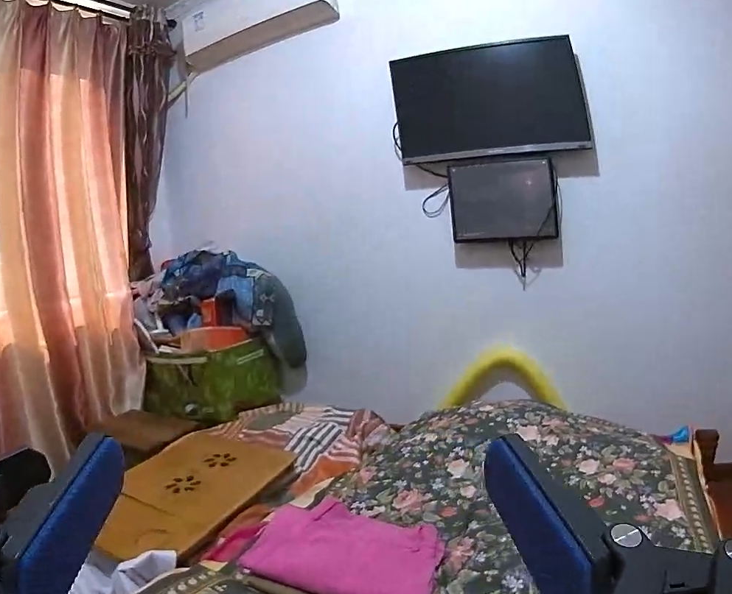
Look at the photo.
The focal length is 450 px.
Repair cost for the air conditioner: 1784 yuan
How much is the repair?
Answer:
1784 yuan
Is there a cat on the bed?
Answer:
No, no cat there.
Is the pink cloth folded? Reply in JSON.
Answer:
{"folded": true}
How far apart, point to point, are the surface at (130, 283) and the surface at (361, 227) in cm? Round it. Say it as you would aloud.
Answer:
one hundred fifteen centimetres
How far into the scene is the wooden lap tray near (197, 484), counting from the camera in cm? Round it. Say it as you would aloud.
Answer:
eighty-nine centimetres
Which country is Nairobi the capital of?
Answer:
Nairobi is the capital of Kenya.
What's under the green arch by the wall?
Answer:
The arch by the wall is yellow, not green, and only the wall shows through it.
